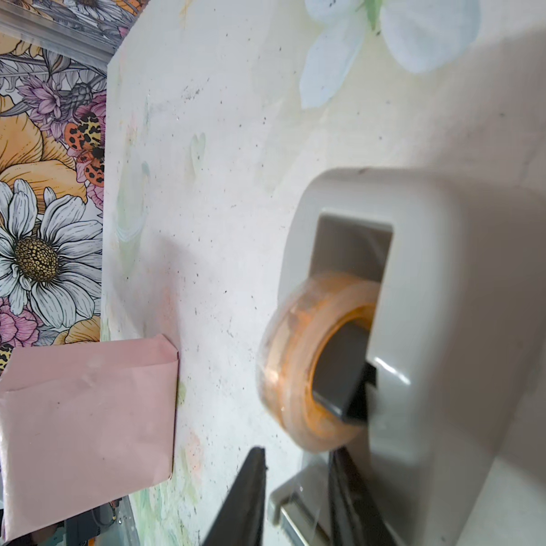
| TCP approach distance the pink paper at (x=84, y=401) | 13.8 cm |
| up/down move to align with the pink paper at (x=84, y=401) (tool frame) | 11.4 cm down |
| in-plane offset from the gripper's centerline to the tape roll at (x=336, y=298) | 1.0 cm right, then 5.4 cm up |
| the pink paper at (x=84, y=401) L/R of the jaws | Left |
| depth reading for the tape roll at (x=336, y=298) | 7.1 cm |
